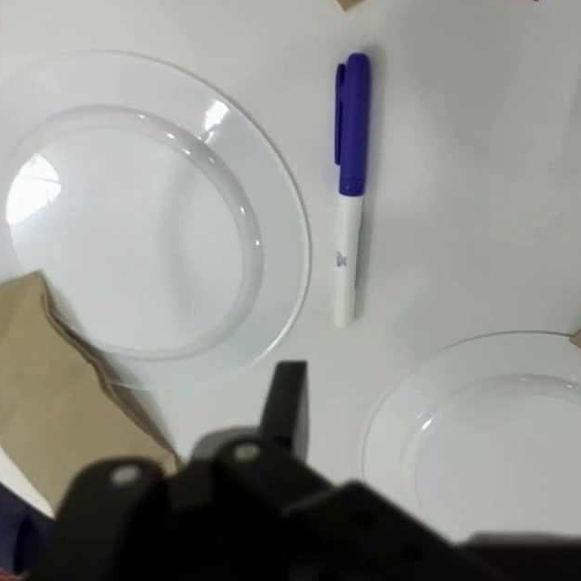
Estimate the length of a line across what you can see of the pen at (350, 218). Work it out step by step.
Physical span ~ 13.6 cm
Edge pixels: (348, 325), (354, 54)
Apparent span = sqrt((354 - 348)**2 + (325 - 54)**2) = 271 px
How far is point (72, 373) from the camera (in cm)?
38.8
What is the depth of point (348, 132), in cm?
30.3
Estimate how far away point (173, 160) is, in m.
0.329
